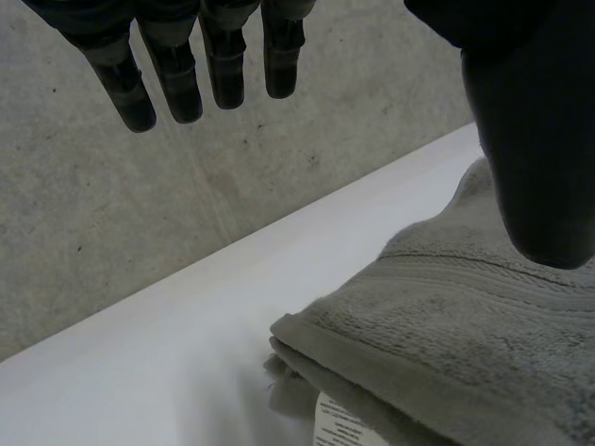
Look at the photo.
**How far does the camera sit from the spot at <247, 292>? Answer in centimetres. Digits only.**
45.2

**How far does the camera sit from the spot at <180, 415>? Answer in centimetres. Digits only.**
28.2

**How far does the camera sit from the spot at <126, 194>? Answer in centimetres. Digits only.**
57.2

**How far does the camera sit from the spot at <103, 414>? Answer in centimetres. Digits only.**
31.4

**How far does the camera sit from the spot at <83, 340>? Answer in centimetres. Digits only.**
48.7

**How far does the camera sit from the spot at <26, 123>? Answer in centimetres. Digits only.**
50.9

